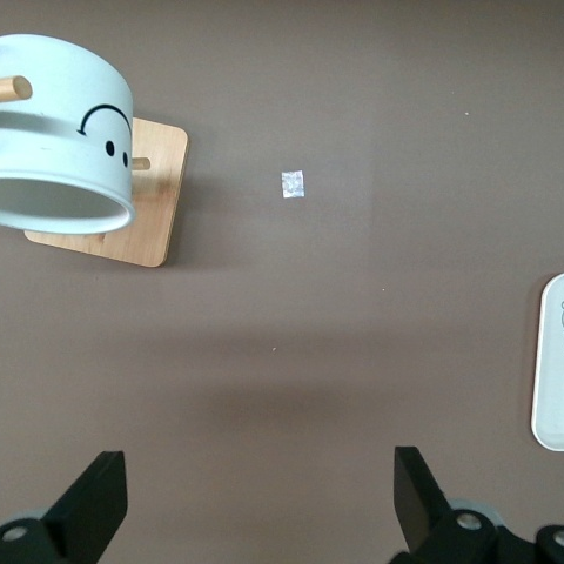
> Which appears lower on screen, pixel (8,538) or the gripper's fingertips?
pixel (8,538)
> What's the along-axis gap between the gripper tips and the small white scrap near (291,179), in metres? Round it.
0.37 m
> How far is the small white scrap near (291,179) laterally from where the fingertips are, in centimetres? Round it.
1 cm to the right
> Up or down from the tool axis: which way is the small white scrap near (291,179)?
up
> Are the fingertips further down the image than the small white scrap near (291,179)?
yes
